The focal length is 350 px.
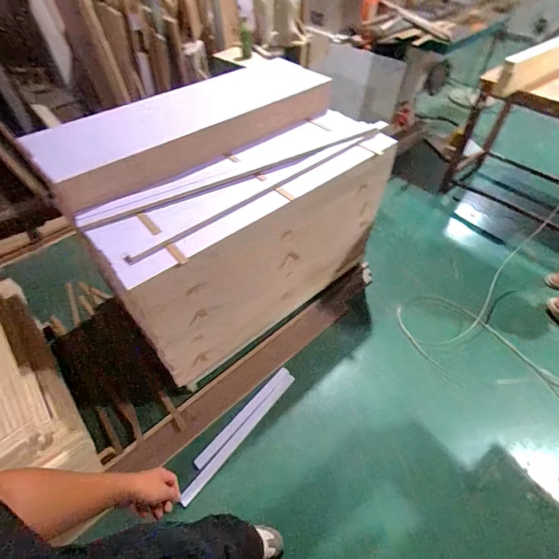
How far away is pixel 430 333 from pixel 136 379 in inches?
62.20

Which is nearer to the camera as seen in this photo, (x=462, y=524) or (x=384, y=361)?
(x=462, y=524)

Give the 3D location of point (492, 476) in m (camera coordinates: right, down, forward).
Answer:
(0.893, 0.826, 1.458)

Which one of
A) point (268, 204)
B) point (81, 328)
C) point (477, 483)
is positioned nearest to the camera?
point (268, 204)

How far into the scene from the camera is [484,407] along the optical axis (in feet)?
5.52

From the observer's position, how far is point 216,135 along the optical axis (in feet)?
4.59

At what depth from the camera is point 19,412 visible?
1.15m

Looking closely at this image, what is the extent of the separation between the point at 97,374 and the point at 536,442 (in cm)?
208.0

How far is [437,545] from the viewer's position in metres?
1.29

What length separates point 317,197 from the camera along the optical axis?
4.684 ft

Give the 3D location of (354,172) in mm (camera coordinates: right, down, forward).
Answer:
(317, -453, 1479)

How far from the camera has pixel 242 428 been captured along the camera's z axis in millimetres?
1559

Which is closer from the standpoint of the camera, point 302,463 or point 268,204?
point 268,204

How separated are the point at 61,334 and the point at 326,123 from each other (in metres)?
1.70

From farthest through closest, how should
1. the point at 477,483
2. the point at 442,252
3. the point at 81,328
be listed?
the point at 442,252
the point at 81,328
the point at 477,483

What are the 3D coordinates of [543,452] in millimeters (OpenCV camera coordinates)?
(1161, 761, 1531)

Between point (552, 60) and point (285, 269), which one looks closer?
point (285, 269)

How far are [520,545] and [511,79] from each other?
7.066 ft

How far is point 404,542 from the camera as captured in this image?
1297mm

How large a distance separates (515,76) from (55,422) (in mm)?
2623

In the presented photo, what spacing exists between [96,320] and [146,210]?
36.46 inches

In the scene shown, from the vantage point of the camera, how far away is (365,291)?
6.984 feet

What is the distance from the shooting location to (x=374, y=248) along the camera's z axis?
7.411 feet
